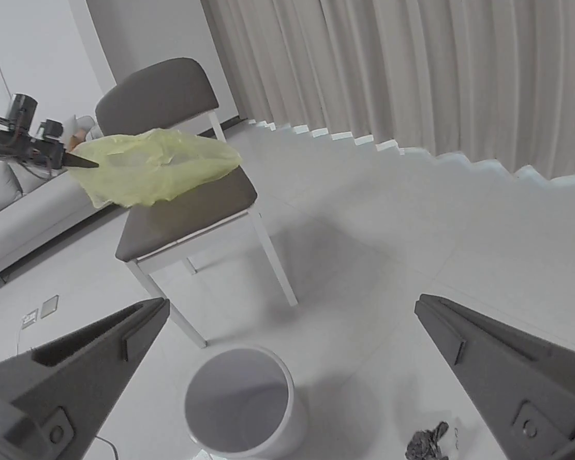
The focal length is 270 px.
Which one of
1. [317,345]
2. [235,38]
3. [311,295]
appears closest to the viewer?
[317,345]

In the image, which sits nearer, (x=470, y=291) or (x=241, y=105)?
(x=470, y=291)

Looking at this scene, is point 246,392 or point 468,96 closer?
point 246,392

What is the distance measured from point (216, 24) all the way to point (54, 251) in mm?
2465

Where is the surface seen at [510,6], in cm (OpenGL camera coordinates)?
(80.5, 72.6, -54.8)

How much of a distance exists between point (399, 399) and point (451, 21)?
135.1 centimetres

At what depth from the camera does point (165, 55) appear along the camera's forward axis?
206.5 centimetres

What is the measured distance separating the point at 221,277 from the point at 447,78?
132.2 centimetres

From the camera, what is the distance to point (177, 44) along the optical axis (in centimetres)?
209.3

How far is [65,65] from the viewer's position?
1579 mm

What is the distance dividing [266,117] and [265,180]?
1047 millimetres

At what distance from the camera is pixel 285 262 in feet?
3.46

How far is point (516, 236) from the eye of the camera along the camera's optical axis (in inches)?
30.18

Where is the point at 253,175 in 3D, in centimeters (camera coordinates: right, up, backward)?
(-22.7, 35.7, -173.4)

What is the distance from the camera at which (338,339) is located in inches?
29.97

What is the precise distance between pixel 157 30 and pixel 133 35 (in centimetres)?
23.9

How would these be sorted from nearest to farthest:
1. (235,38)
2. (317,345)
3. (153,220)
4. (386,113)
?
(153,220) → (317,345) → (386,113) → (235,38)

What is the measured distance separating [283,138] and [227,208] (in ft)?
5.46

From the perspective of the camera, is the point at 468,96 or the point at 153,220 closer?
the point at 153,220

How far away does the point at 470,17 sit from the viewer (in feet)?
2.27

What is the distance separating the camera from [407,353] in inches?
26.05

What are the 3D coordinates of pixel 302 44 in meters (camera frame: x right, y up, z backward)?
(0.103, 1.236, -1.520)

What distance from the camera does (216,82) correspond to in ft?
8.14
